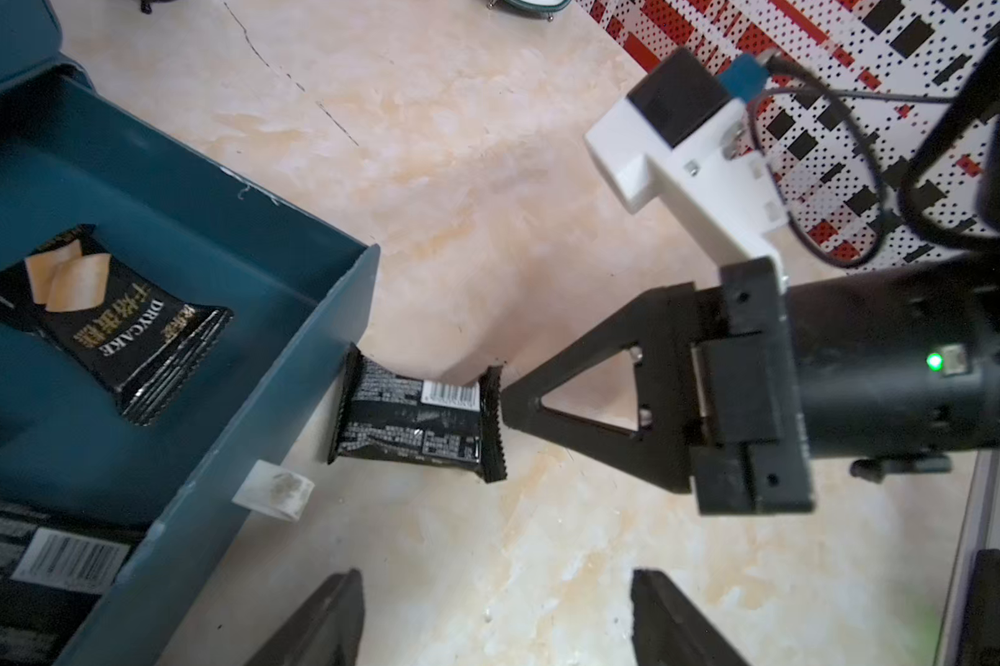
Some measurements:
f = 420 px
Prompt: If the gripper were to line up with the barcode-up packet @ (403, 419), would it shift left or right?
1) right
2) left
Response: 2

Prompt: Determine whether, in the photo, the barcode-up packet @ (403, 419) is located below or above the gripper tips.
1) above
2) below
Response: 1

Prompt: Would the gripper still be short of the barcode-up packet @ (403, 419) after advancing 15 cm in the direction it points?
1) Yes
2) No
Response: 2

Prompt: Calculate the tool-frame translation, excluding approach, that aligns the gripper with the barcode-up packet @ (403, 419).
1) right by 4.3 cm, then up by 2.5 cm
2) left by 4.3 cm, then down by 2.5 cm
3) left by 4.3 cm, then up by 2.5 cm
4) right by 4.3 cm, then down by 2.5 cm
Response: 2

